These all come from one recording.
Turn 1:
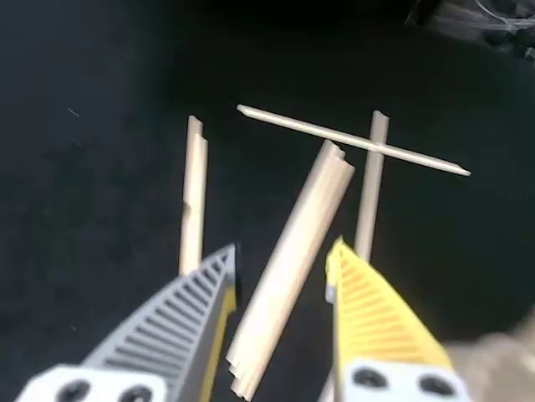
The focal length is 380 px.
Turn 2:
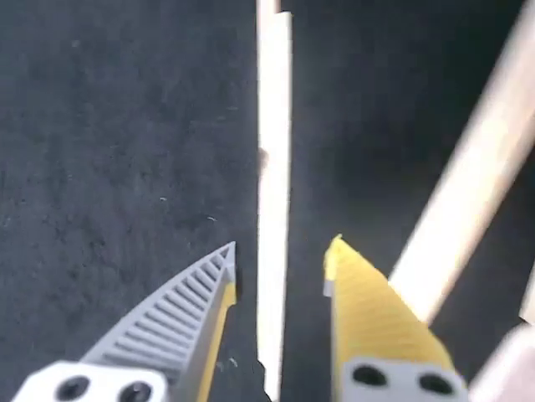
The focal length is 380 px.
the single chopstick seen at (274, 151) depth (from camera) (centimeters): 18.2
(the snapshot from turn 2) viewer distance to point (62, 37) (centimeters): 17.7
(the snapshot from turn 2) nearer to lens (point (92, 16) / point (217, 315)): point (217, 315)
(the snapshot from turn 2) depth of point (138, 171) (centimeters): 18.8
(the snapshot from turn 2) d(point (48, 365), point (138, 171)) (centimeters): 12.6
